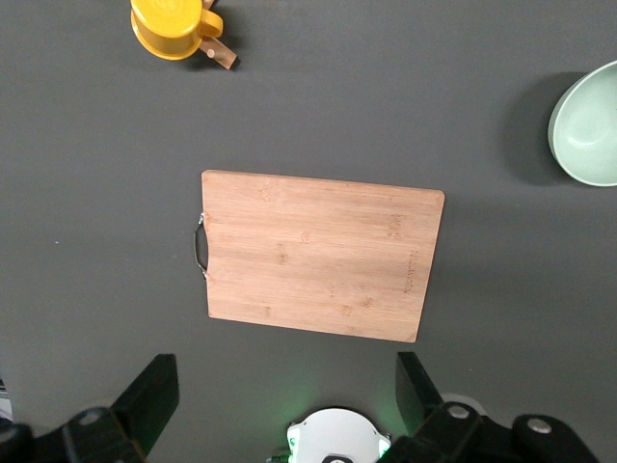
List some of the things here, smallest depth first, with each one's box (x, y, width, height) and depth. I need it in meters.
- yellow mug: [131, 0, 92, 60], 0.372 m
- light green bowl: [549, 62, 68, 124], 0.444 m
- wooden cutting board: [202, 171, 242, 170], 0.538 m

